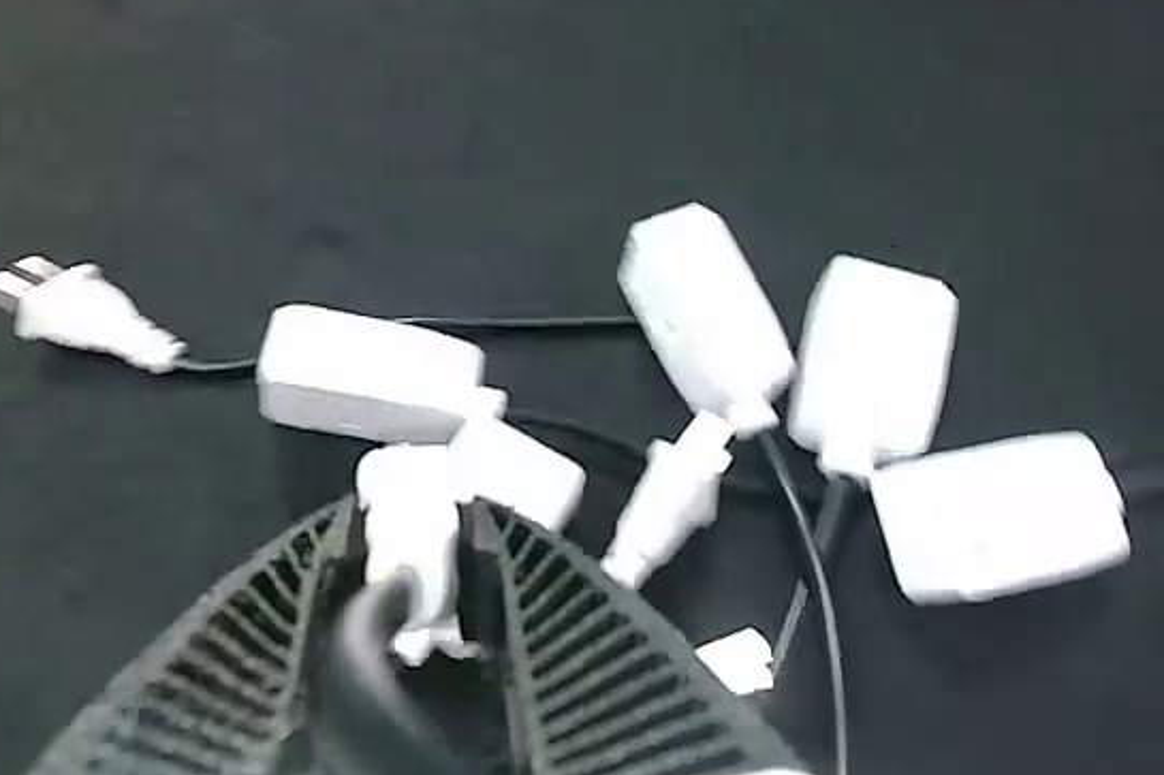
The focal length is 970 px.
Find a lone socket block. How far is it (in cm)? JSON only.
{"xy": [364, 374], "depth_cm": 22.2}
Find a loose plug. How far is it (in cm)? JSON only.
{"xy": [65, 299], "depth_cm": 25.1}
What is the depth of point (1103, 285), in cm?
25.9
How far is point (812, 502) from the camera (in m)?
0.231
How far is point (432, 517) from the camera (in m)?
0.129
